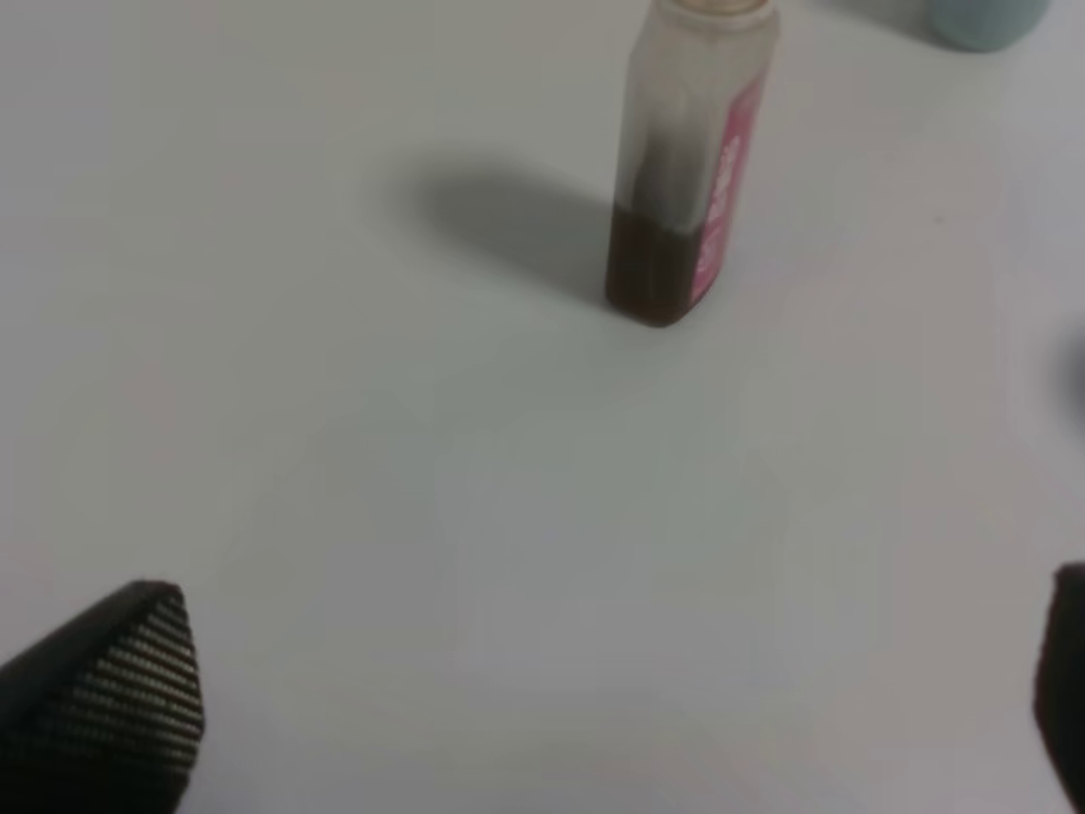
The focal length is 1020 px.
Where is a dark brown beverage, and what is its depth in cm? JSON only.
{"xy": [653, 258], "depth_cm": 38.0}
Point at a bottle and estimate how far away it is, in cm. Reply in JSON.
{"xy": [702, 55], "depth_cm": 31.2}
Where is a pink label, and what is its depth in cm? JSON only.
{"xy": [721, 185], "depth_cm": 35.2}
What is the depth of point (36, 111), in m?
0.469
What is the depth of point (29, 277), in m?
0.407
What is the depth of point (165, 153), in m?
0.456
